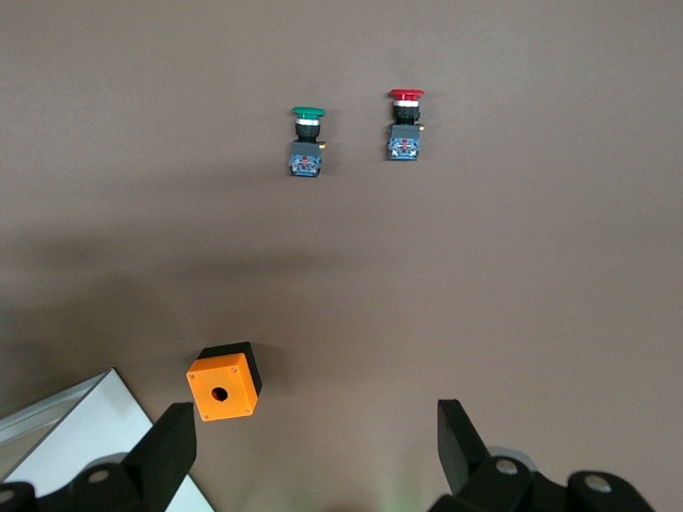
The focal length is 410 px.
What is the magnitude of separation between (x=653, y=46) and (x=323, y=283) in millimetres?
469

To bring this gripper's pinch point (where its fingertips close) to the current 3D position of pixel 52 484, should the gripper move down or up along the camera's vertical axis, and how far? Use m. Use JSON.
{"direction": "down", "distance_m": 0.188}

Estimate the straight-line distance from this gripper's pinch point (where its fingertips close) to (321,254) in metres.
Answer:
0.385

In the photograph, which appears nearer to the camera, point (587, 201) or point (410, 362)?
point (587, 201)

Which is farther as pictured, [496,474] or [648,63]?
[648,63]

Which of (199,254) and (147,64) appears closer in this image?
(147,64)

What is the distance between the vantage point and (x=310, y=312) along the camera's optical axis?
569 mm

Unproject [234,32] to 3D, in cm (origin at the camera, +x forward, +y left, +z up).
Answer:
(46.6, 12.5, 25.6)

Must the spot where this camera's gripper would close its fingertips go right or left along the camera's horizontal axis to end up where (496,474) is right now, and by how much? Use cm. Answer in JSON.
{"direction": "right", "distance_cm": 4.9}

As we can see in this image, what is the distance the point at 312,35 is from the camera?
1.523 feet

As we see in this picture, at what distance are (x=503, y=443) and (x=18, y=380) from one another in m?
0.739

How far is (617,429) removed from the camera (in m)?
0.611

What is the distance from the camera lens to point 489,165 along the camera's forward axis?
501mm

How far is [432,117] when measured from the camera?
487mm

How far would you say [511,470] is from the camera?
102 millimetres

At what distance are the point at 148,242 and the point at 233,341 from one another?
0.583ft

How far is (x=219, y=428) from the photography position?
635 mm

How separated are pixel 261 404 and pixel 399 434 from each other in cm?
21.4

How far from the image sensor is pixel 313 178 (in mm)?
513

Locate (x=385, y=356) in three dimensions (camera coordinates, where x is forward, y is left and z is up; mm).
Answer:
(587, -59, -141)

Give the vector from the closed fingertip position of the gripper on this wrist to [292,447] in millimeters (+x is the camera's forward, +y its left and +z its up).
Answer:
(478, 69, -237)

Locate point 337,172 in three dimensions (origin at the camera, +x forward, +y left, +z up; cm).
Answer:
(51.0, 0.8, 10.5)

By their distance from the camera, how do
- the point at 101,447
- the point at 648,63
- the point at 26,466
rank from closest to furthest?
the point at 26,466
the point at 648,63
the point at 101,447

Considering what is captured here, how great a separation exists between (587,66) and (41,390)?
2.826 feet

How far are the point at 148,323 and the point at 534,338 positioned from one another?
0.541 m

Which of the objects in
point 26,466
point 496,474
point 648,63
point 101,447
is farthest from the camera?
point 101,447

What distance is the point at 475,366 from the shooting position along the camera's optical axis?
58.7cm
